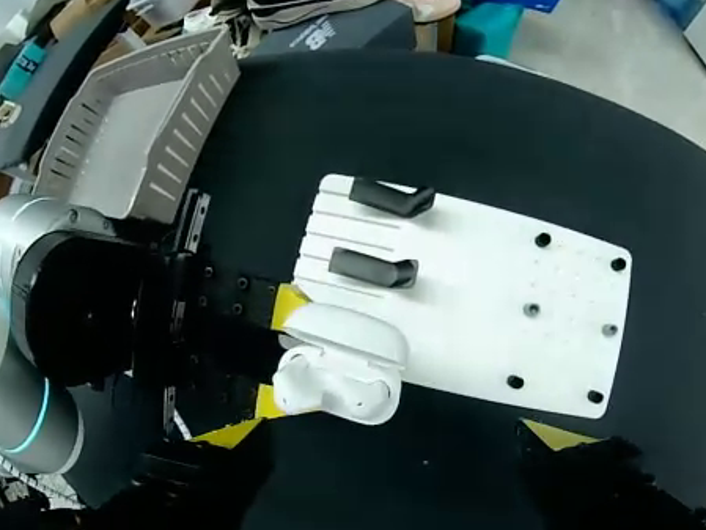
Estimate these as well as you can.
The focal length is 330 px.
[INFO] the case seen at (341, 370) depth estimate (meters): 0.120
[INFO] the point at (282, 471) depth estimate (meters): 0.262
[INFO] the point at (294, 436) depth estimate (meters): 0.266
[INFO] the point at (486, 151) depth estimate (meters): 0.282
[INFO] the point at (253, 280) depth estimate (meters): 0.143
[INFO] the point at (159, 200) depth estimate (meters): 0.303
